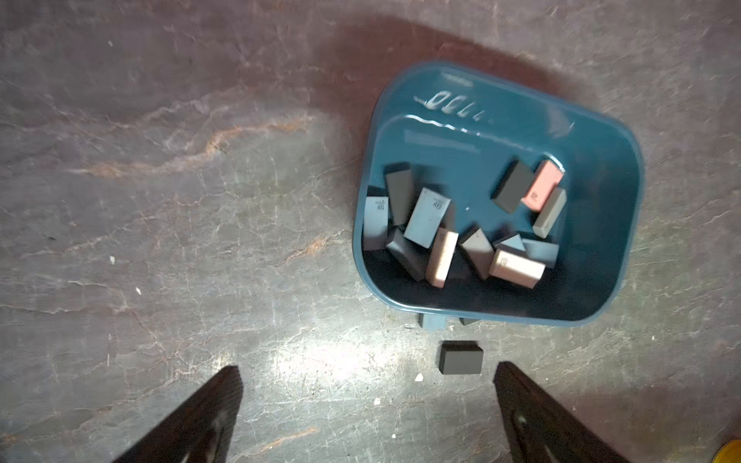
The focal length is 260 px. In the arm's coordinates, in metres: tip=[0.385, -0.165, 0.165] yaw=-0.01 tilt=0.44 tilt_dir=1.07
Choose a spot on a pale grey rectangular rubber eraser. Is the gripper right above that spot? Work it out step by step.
Pale grey rectangular rubber eraser: pixel (376, 203)
Where the gripper would land: (332, 274)
Offset right in the image: about 0.037 m
Offset up in the image: about 0.061 m
Image right, in the arm's axes = (cos(yaw), sin(yaw)) = (cos(-0.01), sin(-0.01)) = (1.000, -0.010)
Image up, in the arm's axes = (-sin(yaw), cos(yaw)) = (0.010, 1.000)
Move = offset right * image right + offset up * image up = 0.037 * (1.000, -0.010) + 0.061 * (0.010, 1.000) = (0.038, 0.061) m
New position = tip + move = (0.385, -0.165) + (0.038, 0.061) = (0.423, -0.104) m
Distance to move = sqrt(0.038^2 + 0.061^2) = 0.072 m
Lined up (within 0.02 m)? 0.072 >= 0.02, so no
